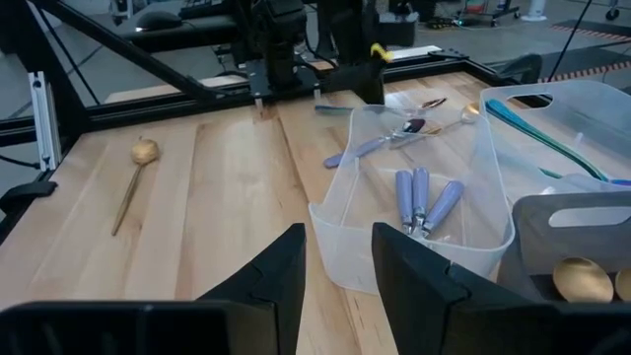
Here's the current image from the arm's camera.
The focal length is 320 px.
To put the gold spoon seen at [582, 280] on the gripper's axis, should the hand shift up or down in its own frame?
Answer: down
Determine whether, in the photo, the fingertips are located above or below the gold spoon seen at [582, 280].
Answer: Above
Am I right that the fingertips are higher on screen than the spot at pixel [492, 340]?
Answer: Yes
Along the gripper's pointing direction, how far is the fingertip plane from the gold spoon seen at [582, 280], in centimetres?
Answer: 10.4
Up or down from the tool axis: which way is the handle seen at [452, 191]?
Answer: down
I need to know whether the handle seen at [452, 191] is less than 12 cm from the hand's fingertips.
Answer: No
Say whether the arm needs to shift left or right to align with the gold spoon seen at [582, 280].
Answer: right
